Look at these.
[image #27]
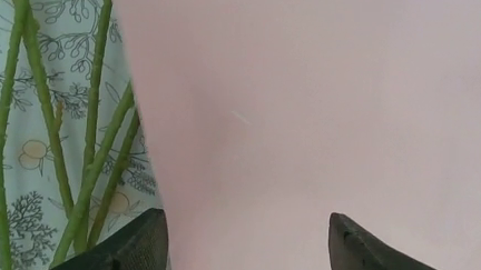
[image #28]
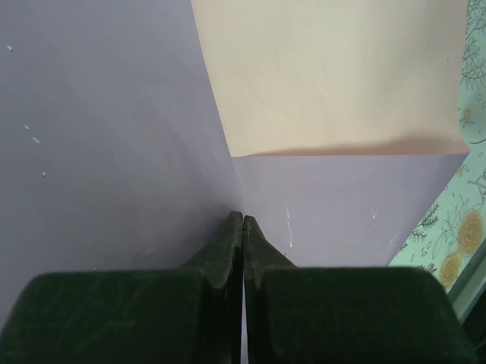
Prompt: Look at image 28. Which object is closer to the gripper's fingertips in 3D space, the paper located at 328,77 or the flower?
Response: the paper

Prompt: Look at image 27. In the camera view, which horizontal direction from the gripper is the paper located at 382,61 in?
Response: right

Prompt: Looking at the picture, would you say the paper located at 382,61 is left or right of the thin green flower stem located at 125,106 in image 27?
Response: right

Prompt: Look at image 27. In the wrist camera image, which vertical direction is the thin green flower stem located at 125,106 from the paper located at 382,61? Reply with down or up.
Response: down

